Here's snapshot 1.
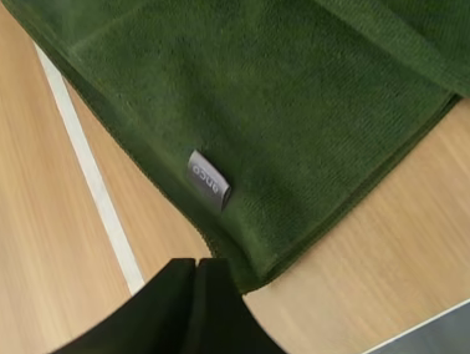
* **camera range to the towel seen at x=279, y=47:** 28.3 centimeters
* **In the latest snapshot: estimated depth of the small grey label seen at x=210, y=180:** 28.6 centimeters
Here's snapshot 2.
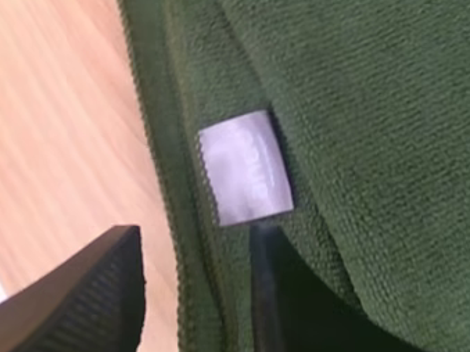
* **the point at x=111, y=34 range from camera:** 18.6 centimeters
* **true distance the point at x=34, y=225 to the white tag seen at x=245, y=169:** 7.7 centimeters
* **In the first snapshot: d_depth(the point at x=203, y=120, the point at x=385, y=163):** 4.1 centimeters
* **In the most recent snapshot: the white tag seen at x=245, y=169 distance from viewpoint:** 16.1 centimeters
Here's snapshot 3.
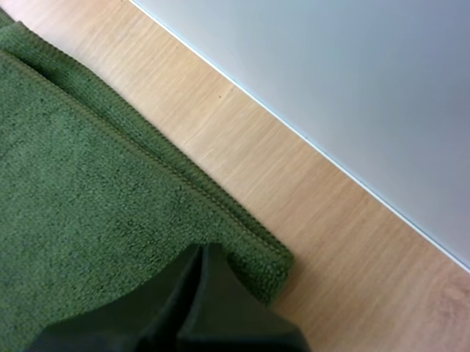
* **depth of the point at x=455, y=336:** 10.1 centimeters
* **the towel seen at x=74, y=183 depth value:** 13.7 centimeters
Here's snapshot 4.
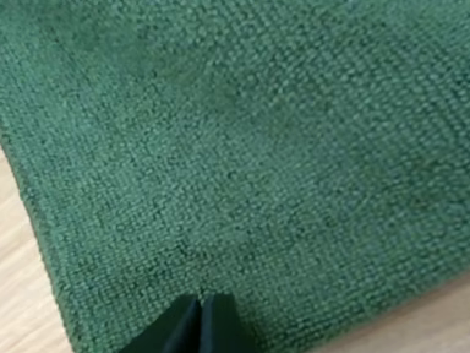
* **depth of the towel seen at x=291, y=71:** 10.9 centimeters
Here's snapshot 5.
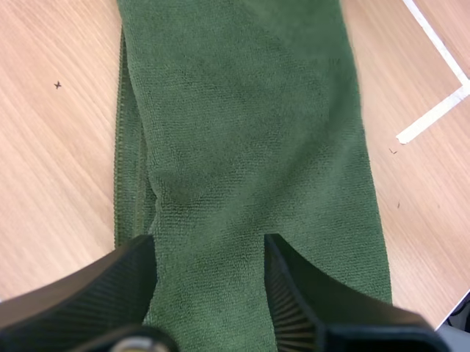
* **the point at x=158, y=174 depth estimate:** 19.7 centimeters
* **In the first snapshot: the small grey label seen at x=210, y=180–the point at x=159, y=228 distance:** 5.1 centimeters
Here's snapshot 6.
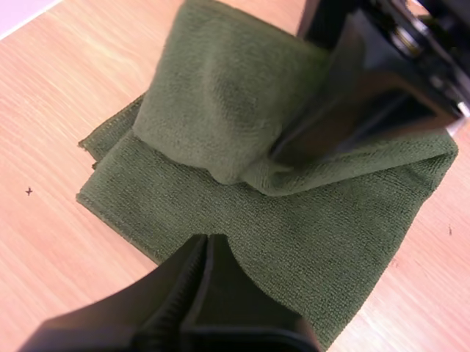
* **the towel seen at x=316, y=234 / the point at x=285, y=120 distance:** 7.8 centimeters
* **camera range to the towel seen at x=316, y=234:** 17.6 centimeters
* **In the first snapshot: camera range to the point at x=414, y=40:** 24.9 centimeters
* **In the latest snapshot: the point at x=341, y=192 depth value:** 18.2 centimeters
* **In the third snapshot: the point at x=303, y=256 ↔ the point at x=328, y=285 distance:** 1.5 centimeters
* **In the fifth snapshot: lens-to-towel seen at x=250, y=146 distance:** 21.6 centimeters
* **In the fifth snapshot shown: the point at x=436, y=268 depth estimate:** 25.3 centimeters
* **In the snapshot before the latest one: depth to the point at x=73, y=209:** 19.2 centimeters
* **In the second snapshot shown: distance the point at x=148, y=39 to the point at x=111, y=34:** 1.9 centimeters
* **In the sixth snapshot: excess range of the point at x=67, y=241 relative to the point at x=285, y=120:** 4.6 centimeters
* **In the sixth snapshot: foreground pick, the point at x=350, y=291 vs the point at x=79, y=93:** The point at x=350, y=291
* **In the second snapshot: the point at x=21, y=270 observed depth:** 18.6 centimeters
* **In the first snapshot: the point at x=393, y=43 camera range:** 25.3 centimeters
